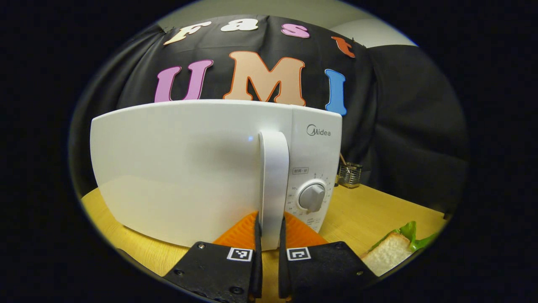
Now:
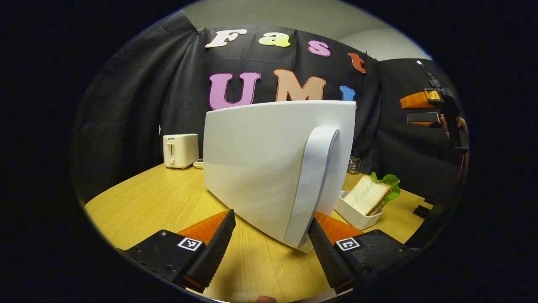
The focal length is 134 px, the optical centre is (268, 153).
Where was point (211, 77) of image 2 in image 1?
[159, 74]
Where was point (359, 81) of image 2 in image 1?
[348, 66]
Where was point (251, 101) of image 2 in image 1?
[199, 95]
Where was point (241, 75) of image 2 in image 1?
[190, 66]
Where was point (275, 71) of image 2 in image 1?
[231, 54]
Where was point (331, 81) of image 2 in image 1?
[312, 62]
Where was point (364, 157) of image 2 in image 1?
[362, 160]
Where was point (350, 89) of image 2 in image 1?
[338, 73]
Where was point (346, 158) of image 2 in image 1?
moved
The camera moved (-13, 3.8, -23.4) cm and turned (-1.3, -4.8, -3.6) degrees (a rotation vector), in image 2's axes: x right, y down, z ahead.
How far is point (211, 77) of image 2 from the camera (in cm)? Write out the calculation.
Same point in image 1: (159, 74)
Lens distortion: too large to triangulate
Depth ~ 65.7 cm
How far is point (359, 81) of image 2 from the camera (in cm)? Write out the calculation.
Same point in image 1: (348, 66)
Lens distortion: too large to triangulate
Depth ~ 74.3 cm
